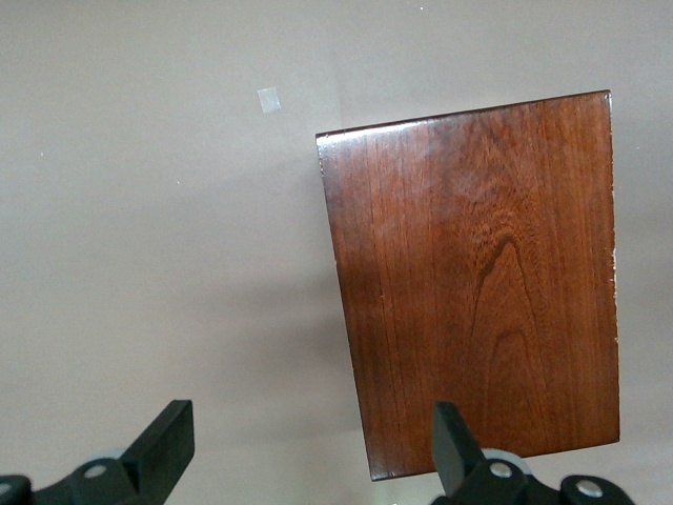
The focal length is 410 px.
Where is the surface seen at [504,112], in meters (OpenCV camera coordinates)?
(0.142, -0.125, 0.349)

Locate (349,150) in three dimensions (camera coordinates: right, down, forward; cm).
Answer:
(0.9, -9.1, 35.1)

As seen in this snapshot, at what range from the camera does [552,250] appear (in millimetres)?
372

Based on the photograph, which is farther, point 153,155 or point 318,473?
point 318,473

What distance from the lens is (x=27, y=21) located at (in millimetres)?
517

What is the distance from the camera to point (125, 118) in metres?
0.540

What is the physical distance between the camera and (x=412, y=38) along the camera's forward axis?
530 millimetres

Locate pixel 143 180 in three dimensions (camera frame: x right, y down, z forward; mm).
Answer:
(-269, -105, 555)

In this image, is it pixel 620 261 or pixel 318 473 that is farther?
pixel 318 473

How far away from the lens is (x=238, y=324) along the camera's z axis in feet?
1.955

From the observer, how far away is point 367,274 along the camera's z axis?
0.371 metres

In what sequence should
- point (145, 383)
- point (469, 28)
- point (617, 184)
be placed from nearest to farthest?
point (469, 28)
point (617, 184)
point (145, 383)

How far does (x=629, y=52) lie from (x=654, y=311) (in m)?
0.372

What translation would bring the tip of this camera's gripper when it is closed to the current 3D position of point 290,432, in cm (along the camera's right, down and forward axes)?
(-6.6, 21.0, 46.4)

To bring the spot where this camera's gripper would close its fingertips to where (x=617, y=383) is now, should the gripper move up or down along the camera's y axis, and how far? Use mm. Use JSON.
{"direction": "down", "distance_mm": 63}

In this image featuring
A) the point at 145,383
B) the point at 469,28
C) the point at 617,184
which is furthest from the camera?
the point at 145,383

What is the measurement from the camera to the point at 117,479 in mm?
107

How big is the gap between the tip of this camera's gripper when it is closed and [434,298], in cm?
23.6

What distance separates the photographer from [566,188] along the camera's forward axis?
0.362 meters

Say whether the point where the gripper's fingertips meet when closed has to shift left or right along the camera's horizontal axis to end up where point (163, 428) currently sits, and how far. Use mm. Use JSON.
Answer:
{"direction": "left", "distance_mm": 46}

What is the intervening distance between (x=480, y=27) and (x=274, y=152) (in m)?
0.315

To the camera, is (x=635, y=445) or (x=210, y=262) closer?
(x=210, y=262)

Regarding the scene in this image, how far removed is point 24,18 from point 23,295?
368mm

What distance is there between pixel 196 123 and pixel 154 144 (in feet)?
0.211

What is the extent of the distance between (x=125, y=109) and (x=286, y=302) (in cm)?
33.8

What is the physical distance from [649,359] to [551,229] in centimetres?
42.1

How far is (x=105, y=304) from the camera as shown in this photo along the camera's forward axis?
0.586 m
